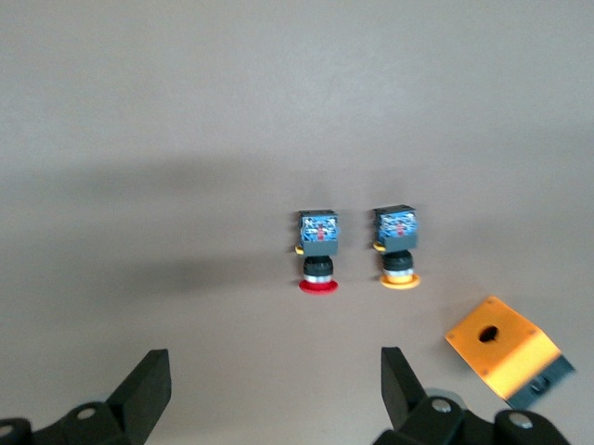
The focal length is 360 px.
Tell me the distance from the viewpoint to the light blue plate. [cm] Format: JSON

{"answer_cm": null}

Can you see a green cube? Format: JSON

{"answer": false}

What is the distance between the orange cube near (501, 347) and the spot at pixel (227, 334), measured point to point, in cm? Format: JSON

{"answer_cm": 27.1}

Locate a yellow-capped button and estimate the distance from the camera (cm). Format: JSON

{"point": [396, 246], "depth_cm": 33.8}

